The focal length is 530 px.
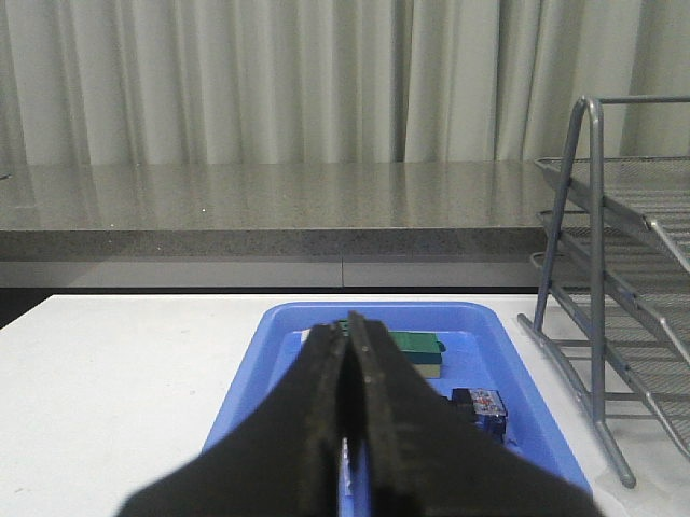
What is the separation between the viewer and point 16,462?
42.7 centimetres

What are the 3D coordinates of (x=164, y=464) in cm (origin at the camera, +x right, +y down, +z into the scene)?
(-14.3, 18.2, 42.1)

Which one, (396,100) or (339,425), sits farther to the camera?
(396,100)

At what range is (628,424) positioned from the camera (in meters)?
0.46

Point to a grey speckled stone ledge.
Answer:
(271, 206)

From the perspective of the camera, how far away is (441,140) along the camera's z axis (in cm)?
122.8

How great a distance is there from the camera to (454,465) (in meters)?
0.07

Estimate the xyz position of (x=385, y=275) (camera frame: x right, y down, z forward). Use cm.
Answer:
(5.6, 5.7, 74.7)

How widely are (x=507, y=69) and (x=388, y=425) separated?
1.21 meters

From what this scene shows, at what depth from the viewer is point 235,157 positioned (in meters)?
1.27

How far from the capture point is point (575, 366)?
0.54 m

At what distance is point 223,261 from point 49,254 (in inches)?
9.76

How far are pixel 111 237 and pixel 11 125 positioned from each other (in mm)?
763

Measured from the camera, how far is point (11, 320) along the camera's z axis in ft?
2.45

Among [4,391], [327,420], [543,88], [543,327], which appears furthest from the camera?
[543,88]

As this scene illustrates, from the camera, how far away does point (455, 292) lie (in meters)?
0.75

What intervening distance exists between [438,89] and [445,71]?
0.04 meters

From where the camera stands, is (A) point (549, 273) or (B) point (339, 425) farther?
(A) point (549, 273)
